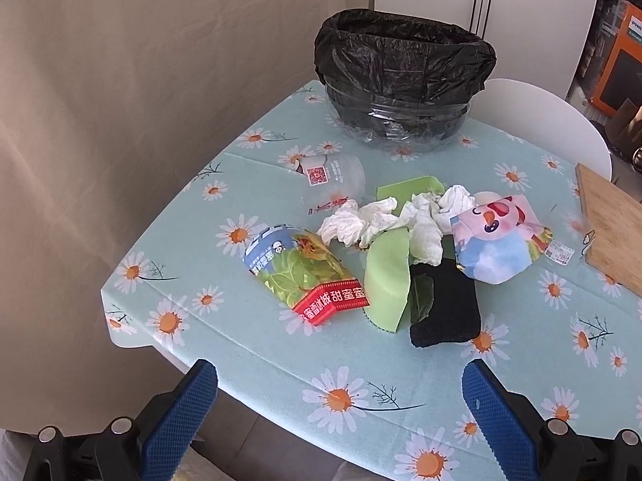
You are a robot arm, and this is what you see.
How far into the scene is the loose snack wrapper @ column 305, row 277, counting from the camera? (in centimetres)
Roughly 27.6 centimetres.
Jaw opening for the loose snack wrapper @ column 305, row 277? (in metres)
About 0.070 metres, judging by the image.
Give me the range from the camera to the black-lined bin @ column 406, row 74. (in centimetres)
29.4 centimetres from the camera.
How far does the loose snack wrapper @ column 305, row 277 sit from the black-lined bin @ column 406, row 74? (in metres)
Roughly 0.262 metres.
